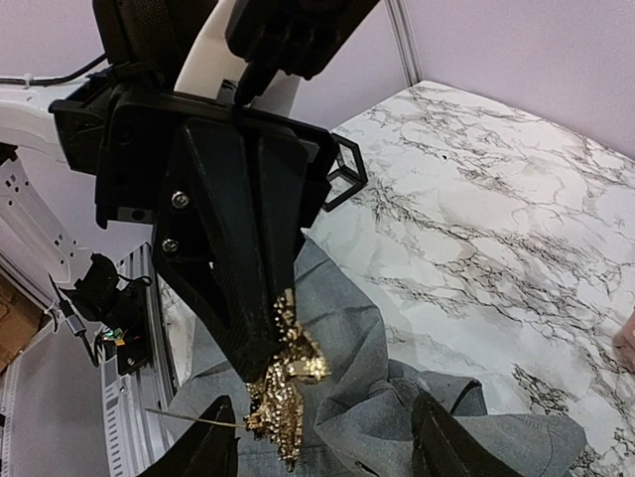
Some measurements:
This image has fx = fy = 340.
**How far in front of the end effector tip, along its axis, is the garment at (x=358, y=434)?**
0.034 m or so.

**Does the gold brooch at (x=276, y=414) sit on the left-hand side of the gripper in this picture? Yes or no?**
yes

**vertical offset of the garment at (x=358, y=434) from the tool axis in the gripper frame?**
The gripper should go 0.068 m down.

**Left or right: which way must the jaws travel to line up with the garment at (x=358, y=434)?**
My answer: right.

